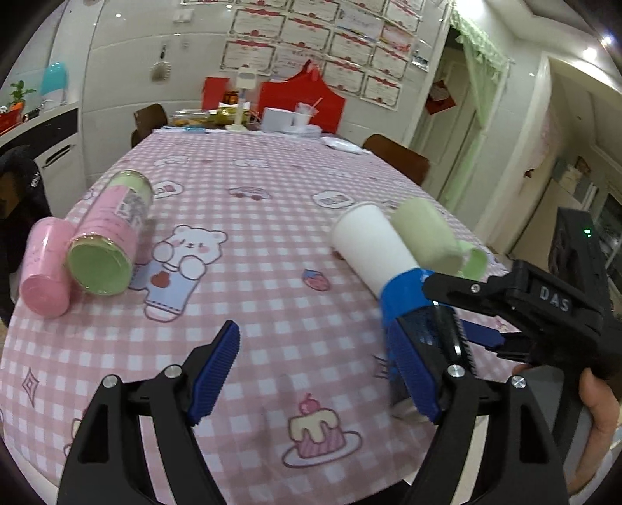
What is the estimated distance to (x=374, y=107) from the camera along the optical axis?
123.5 cm

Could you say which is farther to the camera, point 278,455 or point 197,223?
point 197,223

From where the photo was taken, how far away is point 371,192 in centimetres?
49.6

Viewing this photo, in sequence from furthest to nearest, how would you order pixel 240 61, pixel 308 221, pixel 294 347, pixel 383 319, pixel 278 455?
pixel 240 61, pixel 308 221, pixel 383 319, pixel 294 347, pixel 278 455

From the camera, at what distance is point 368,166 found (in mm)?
693

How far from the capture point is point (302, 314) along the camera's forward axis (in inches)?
8.06

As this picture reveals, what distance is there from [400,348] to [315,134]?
0.855 metres

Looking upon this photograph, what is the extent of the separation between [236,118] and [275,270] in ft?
2.276

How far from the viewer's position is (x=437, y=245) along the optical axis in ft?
0.827

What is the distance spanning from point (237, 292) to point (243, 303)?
0.014 metres

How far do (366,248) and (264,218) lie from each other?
5.75 inches

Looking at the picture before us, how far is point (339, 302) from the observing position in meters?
0.227

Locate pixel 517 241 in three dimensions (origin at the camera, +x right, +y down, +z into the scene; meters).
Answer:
(2.939, -0.262, 2.523)

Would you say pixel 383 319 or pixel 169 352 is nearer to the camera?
pixel 169 352

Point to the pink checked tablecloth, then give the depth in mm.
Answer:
(272, 241), 274 mm

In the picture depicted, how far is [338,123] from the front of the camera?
1.068 meters

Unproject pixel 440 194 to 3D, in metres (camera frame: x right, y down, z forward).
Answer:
(1.272, -0.653, 2.106)

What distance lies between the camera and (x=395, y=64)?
104.4cm
